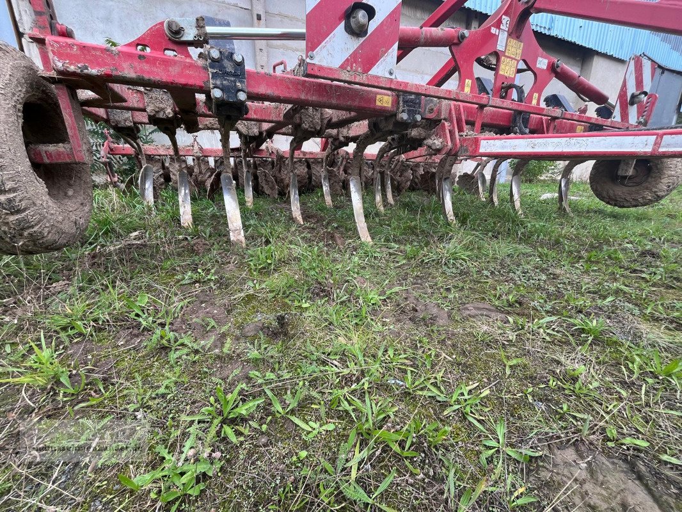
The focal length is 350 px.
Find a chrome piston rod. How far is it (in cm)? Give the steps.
Location: (256, 33)
Edge pixels: (206, 32), (305, 34)
Size in pixels = √((305 − 206)² + (34 − 32)²) = 99 px
Real size ≈ 41.4 cm
Depth = focal length × real size ÷ size in pixels = 350 × 41.4 ÷ 99 = 146.4 cm
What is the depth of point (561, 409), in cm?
87.1
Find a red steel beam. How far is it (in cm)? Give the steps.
Location: (200, 83)
Edge pixels: (48, 50), (396, 105)
Size in pixels = √((396 − 48)² + (105 − 50)²) = 352 px
Real size ≈ 121.6 cm
Depth = focal length × real size ÷ size in pixels = 350 × 121.6 ÷ 352 = 120.9 cm
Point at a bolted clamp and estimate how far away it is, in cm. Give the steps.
Location: (227, 84)
Edge pixels: (222, 48), (233, 123)
Size in pixels = √((233 − 222)² + (123 − 48)²) = 76 px
Real size ≈ 26.6 cm
Depth = focal length × real size ÷ size in pixels = 350 × 26.6 ÷ 76 = 122.5 cm
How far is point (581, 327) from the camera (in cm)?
110.8
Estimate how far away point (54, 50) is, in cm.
107.3
